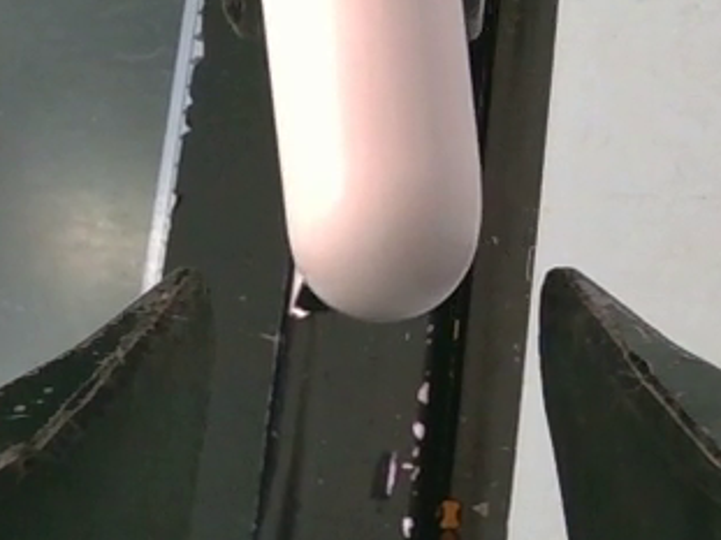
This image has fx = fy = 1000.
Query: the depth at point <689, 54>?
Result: 0.336 m.
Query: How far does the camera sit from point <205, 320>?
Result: 0.149 m.
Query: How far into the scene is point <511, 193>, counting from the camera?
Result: 0.362 m.
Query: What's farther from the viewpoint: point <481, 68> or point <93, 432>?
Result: Point <481, 68>.
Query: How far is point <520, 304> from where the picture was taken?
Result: 0.358 m.
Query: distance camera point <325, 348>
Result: 0.379 m.
